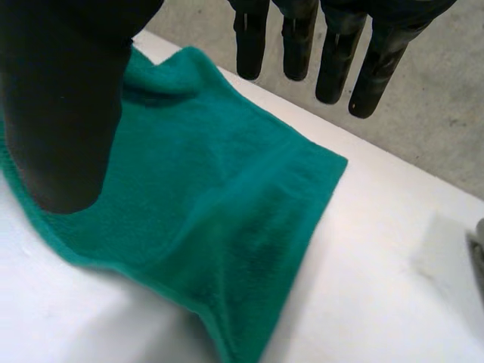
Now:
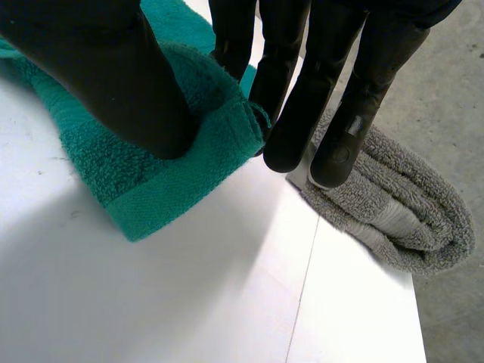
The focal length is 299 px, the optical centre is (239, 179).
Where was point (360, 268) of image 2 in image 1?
out of view
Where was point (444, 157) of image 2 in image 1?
out of view
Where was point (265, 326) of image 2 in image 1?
out of view
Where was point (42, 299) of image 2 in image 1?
out of view
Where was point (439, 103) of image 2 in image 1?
out of view
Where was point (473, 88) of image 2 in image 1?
out of view
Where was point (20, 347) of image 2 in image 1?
out of view
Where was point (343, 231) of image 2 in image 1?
out of view
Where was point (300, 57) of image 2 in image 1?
[412, 166]
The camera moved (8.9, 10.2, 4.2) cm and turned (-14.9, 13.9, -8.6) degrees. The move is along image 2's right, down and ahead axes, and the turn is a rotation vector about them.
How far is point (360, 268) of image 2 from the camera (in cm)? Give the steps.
Match in image 1: out of view, so can't triangulate
Depth by eye ≈ 25.6 cm
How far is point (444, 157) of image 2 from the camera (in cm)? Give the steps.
Match in image 1: out of view, so can't triangulate
Depth by eye ≈ 63.0 cm
